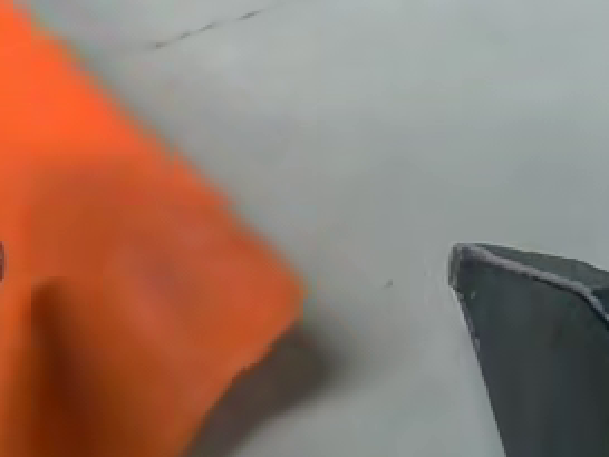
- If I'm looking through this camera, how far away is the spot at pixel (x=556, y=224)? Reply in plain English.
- From where the picture was taken, the spot at pixel (x=556, y=224) is about 129 mm away.
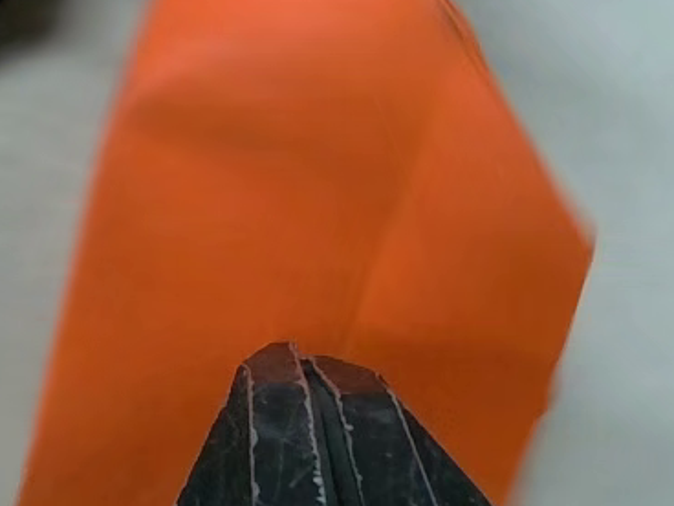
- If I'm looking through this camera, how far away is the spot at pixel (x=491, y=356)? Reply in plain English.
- From where the picture was taken, the spot at pixel (x=491, y=356) is about 111 mm away.
